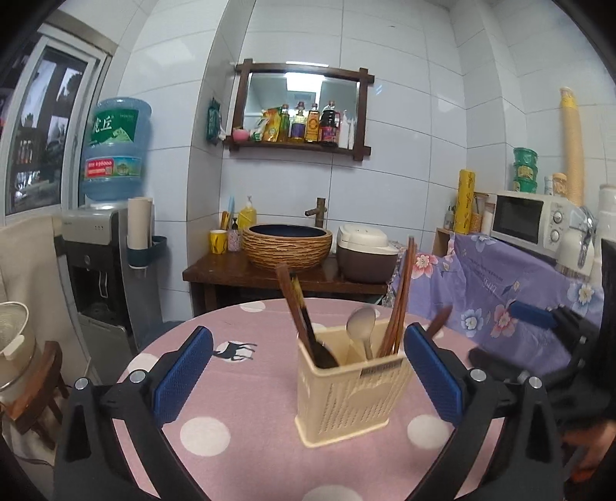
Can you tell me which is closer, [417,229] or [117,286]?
[117,286]

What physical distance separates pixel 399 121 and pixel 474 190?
61.0 centimetres

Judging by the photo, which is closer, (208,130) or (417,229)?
(208,130)

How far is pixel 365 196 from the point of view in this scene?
49.00 inches

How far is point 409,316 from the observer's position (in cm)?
62.7

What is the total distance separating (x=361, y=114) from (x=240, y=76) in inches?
28.44

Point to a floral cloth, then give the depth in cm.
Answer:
(501, 293), 72.2 cm

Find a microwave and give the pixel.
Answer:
(528, 220)

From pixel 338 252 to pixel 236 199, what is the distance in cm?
66.4

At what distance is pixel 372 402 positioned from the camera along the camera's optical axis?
0.24 metres

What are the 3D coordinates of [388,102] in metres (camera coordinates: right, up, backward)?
(0.462, 0.904, -1.095)

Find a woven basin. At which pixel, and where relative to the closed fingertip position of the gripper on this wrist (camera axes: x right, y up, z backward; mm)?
[287, 247], offset (-76, 76, -719)

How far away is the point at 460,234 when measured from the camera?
3.514 feet

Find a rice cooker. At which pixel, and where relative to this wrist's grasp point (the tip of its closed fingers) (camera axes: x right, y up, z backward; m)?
[366, 254], offset (0.201, 0.048, -0.676)

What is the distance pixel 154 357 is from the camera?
1.164ft

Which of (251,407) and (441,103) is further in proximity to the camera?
(441,103)

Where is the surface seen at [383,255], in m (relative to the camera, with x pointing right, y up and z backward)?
(0.264, 0.012, -0.808)

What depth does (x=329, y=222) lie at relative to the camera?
4.176 feet

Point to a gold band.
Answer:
(297, 290)

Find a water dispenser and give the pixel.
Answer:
[104,247]

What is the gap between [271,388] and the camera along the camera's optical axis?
13.64 inches

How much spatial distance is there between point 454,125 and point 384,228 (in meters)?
0.87

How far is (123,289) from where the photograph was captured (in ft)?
2.08
